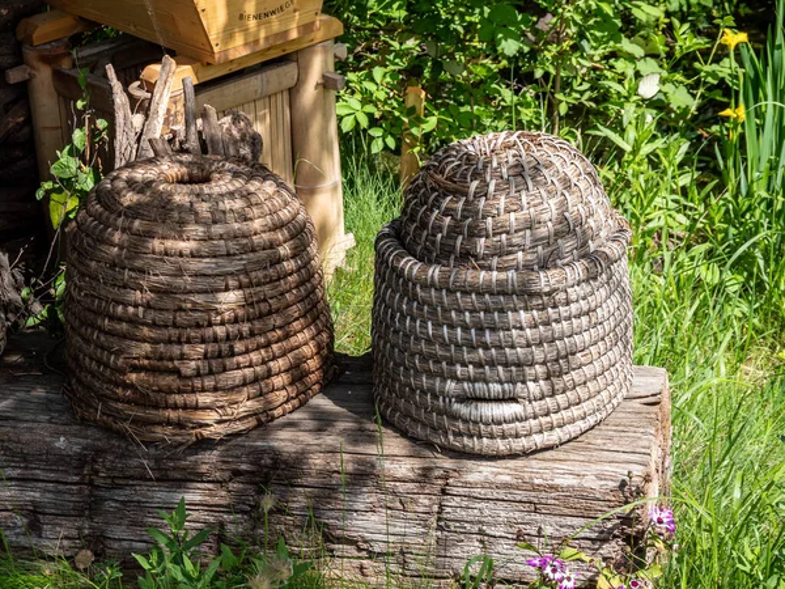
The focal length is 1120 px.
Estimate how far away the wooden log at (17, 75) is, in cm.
422.7
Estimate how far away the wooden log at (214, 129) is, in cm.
348.4
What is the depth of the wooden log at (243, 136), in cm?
356.6
